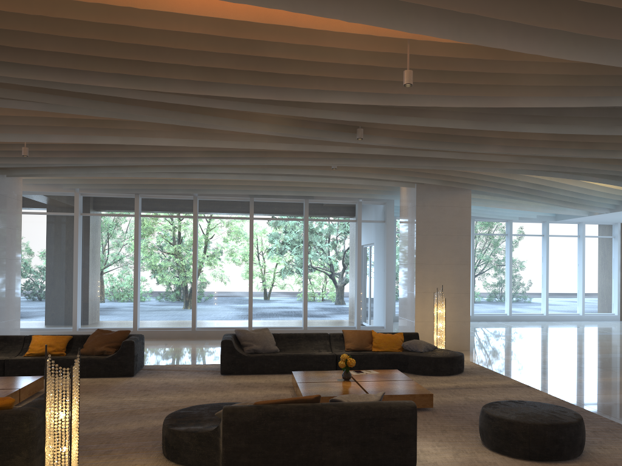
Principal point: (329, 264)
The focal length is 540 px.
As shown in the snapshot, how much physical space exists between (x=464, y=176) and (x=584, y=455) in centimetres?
706

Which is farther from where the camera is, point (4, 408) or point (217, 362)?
point (217, 362)

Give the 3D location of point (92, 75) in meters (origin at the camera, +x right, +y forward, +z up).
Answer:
(-2.29, 5.21, 1.82)

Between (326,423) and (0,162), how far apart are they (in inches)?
314

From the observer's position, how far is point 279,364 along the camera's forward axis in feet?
28.7

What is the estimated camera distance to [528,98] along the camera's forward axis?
5758mm

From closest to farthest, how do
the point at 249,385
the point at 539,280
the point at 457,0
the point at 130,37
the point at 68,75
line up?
the point at 457,0, the point at 130,37, the point at 68,75, the point at 249,385, the point at 539,280

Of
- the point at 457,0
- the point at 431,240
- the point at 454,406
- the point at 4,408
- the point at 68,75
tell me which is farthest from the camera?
the point at 431,240

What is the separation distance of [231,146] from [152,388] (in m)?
3.67

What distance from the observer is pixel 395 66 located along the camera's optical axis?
210 inches

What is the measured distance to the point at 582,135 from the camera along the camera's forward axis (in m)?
7.95

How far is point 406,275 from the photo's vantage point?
12179 millimetres

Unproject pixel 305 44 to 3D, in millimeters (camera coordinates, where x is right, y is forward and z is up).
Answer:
(-227, 5009, 2043)

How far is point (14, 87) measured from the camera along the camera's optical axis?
5.62 metres

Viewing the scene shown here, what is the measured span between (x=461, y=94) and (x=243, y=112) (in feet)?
8.75

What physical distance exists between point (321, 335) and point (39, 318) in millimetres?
7537

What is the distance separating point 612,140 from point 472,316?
36.2 ft

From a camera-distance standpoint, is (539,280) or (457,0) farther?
(539,280)

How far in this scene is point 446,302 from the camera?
459 inches

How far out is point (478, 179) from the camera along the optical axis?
11.6 metres

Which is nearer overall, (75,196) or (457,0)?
(457,0)

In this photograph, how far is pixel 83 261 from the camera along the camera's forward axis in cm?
1305

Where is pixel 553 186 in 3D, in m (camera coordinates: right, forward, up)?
(5.33, 12.83, 1.85)
